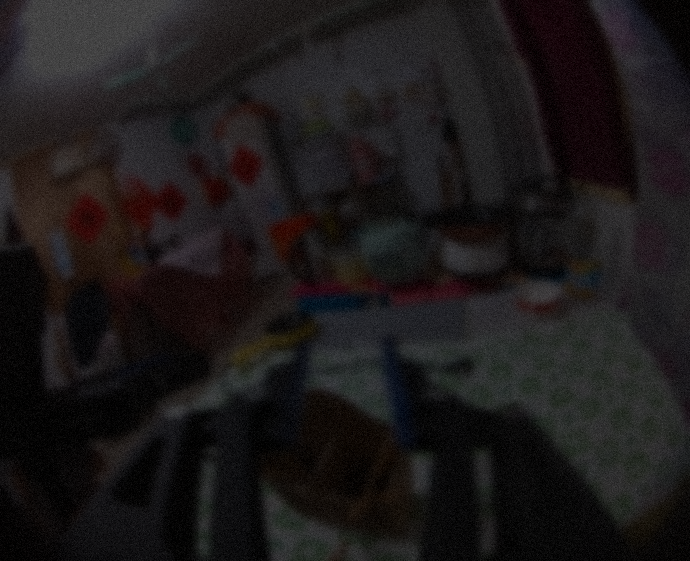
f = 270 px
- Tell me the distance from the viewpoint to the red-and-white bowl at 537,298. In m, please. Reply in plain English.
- Roughly 0.48 metres.
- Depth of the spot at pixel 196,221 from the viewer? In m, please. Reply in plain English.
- Maybe 2.52 metres.
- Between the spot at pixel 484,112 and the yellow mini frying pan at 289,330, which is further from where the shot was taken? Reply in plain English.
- It would be the spot at pixel 484,112.
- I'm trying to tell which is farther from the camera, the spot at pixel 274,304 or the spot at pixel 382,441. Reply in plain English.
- The spot at pixel 274,304, I'd say.
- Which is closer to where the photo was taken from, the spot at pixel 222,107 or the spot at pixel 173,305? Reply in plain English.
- The spot at pixel 173,305, it seems.
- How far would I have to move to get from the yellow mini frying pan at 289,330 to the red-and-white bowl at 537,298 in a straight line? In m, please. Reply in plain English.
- It's about 0.63 metres.
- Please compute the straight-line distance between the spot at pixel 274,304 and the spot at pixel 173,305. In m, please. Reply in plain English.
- Roughly 0.93 metres.
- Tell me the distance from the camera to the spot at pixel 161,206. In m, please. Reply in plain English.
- It's about 2.11 metres away.
